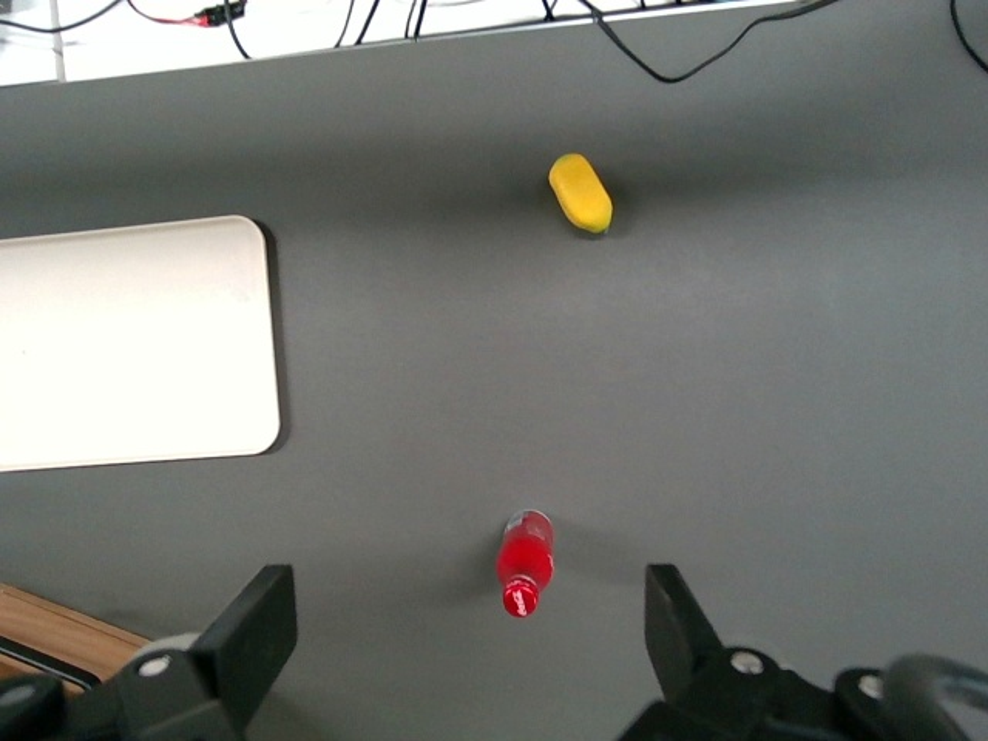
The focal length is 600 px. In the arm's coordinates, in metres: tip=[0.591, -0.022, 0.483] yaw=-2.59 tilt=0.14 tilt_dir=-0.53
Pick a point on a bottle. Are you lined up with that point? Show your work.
Bottle: pixel (527, 547)
Going straight down, the gripper lands at: (526, 419)
Error right in the image ≈ 0.002 m
Error up in the image ≈ -0.109 m
Image right, in the arm's axes = (cos(yaw), sin(yaw)) = (cos(-2.59), sin(-2.59)) = (-0.852, -0.524)
Image up, in the arm's axes = (-sin(yaw), cos(yaw)) = (0.524, -0.852)
Move = error right × image right + error up × image up = 0.002 × (-0.852, -0.524) + (-0.109) × (0.524, -0.852) = (-0.059, 0.092) m
Goal = tip + move = (0.591, -0.022) + (-0.059, 0.092) = (0.532, 0.070) m
Length of the move = √((-0.059)² + 0.092²) = 0.109 m
Lined up (within 0.02 m)? 0.109 ≥ 0.02, so no
